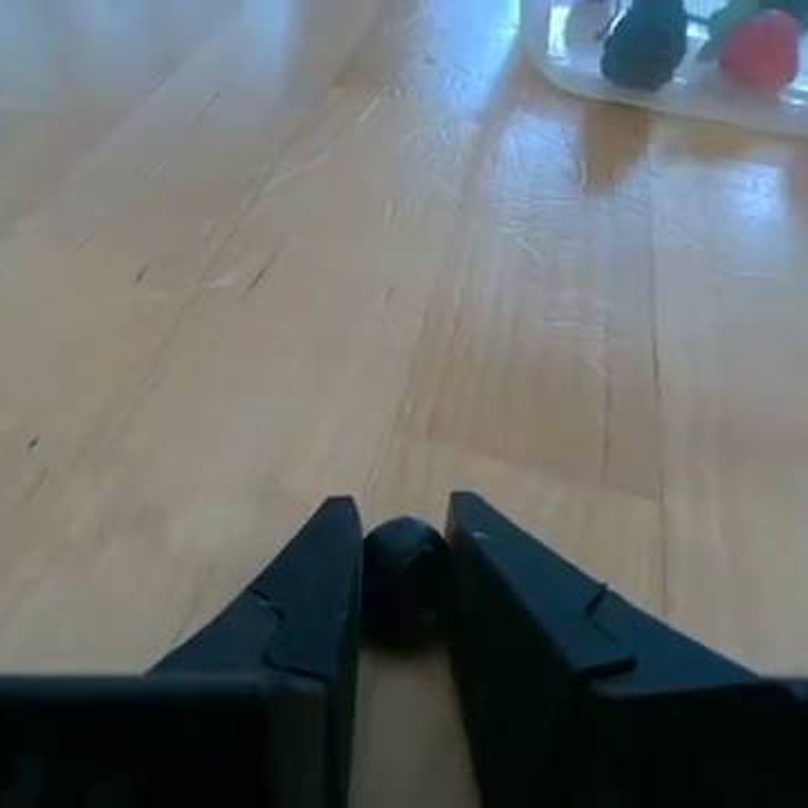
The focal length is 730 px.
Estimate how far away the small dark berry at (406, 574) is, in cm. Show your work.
Real size ~ 1.8 cm
Edges: (406, 517), (406, 649)
Size in the image = 649 - 517 = 132 px
Depth = focal length * real size / size in the image = 730 * 1.8 / 132 = 10.0 cm
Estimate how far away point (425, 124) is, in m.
0.210
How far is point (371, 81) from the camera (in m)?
0.226
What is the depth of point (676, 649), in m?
0.064
